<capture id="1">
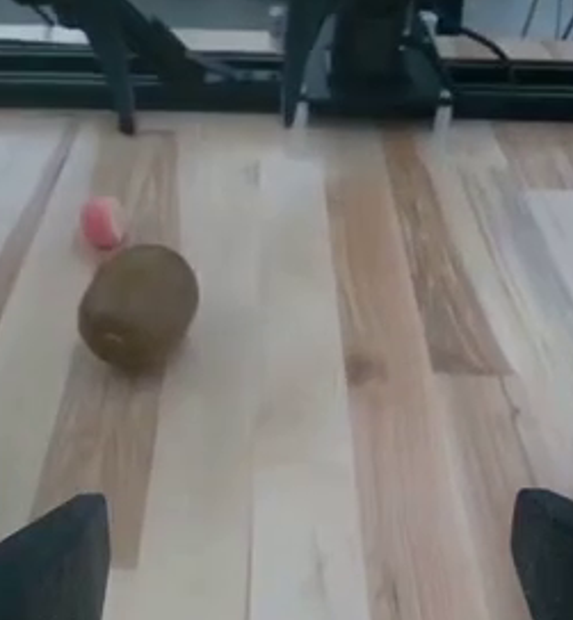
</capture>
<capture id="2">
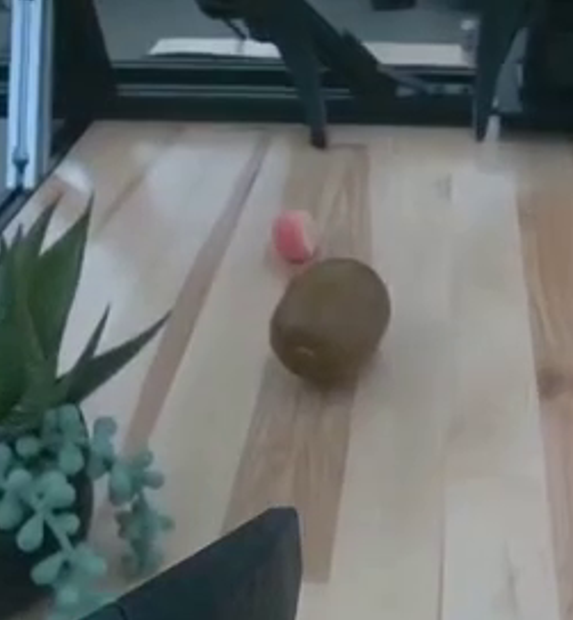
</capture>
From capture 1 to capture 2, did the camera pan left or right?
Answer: left
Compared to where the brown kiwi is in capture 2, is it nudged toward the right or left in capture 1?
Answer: left
